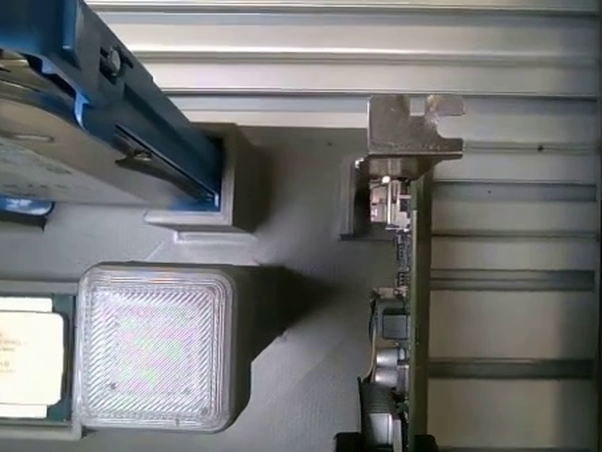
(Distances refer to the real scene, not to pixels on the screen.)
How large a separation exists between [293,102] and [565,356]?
16.4 cm

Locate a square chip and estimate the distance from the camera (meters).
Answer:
(12, 350), 0.215 meters

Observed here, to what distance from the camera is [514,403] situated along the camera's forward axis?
8.53 inches

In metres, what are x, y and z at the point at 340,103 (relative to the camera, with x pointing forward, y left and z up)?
(0.236, -0.018, 0.055)

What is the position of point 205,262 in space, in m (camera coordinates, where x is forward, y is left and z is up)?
(0.235, 0.042, -0.016)

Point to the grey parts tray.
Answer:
(292, 363)

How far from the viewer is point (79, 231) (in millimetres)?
238

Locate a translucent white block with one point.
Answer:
[156,347]

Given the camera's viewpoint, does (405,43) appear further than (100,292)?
Yes

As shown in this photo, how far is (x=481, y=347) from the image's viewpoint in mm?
220

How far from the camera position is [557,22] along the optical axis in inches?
8.98

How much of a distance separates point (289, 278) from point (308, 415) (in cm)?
5.9

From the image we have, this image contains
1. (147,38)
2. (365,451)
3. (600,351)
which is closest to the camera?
(365,451)

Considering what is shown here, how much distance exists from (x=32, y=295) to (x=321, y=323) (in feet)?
0.393

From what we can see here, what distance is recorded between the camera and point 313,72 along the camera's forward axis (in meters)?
0.238

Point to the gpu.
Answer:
(414,272)

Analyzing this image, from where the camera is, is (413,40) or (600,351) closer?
(600,351)

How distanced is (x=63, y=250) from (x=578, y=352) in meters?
0.230

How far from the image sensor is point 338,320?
0.726 feet

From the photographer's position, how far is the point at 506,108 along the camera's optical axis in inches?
8.96

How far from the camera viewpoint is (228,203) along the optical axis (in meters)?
0.195
